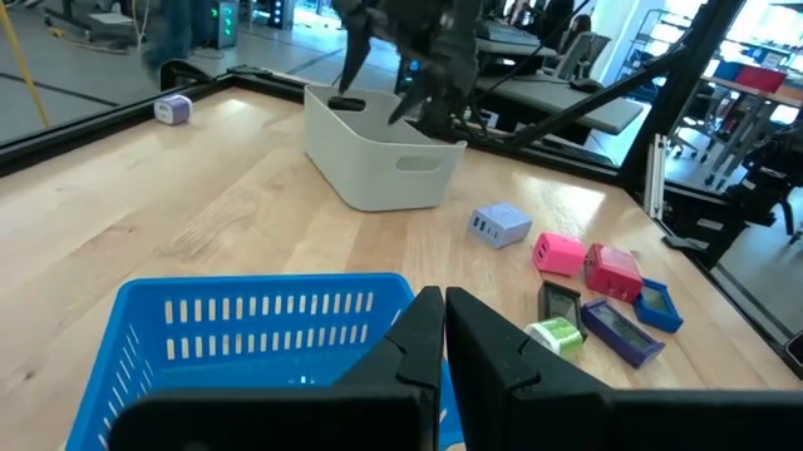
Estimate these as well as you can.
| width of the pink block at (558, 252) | 0.047 m. |
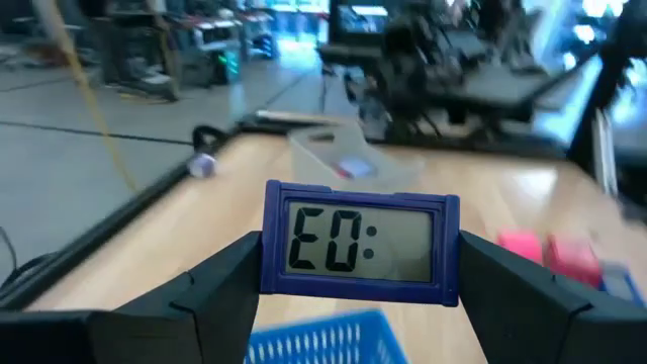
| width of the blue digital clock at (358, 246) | 0.032 m. |
